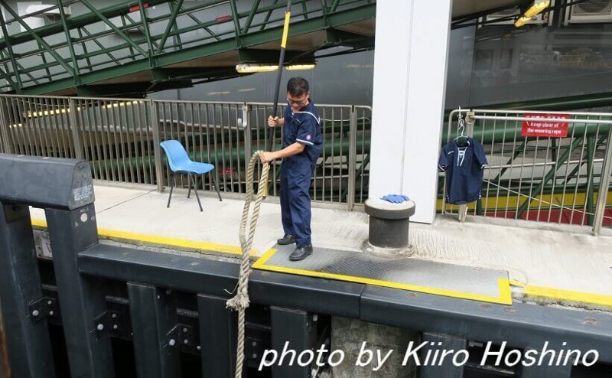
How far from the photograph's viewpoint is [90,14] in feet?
31.3

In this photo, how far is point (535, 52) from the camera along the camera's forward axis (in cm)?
1142

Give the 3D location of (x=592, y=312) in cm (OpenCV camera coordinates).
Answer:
(196, 85, 308)

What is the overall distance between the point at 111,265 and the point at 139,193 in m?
3.13

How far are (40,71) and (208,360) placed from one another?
1480 cm

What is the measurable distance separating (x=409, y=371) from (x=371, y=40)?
7.35 m

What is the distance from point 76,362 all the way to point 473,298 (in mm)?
3335

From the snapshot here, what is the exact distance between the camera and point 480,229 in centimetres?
525

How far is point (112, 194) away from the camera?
21.8 ft

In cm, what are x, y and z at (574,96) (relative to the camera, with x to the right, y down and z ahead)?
(569, -196, 955)

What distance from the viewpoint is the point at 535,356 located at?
290 centimetres

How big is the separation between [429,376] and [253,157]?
204 cm

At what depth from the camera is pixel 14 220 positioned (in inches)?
150

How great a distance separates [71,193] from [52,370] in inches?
74.3

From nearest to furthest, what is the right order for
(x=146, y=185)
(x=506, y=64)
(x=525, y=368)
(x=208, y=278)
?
1. (x=525, y=368)
2. (x=208, y=278)
3. (x=146, y=185)
4. (x=506, y=64)

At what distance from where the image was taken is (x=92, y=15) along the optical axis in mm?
9453

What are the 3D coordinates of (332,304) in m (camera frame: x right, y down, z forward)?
(0.20, 0.85, 3.34)

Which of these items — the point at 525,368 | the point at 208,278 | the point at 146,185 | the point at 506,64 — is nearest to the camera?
the point at 525,368

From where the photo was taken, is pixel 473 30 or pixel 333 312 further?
pixel 473 30

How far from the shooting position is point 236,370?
3.24 m

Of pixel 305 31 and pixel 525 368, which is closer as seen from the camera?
pixel 525 368

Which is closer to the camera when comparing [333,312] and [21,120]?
[333,312]

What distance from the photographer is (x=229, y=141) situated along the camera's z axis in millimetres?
6578
